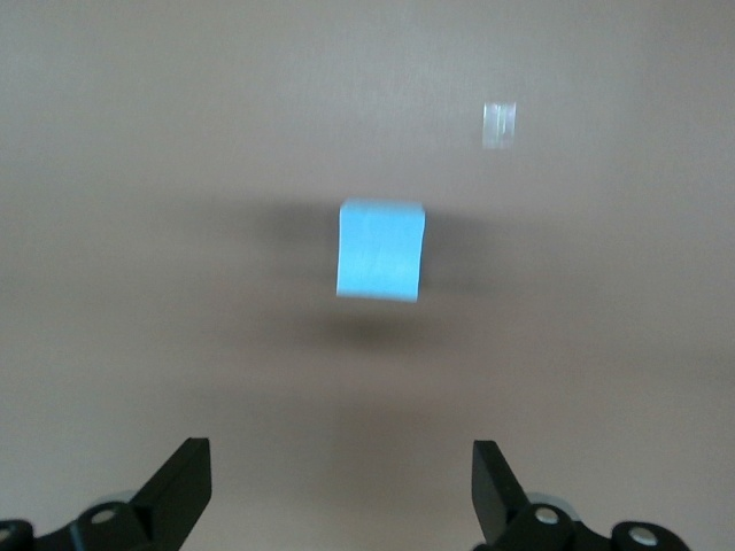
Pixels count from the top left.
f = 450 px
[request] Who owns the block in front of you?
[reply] I can't tell from the photo who owns it.
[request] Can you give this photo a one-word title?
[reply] Reaching
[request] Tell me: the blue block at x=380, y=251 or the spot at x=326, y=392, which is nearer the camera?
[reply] blue block at x=380, y=251
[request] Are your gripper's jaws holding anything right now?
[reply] No, they're empty.
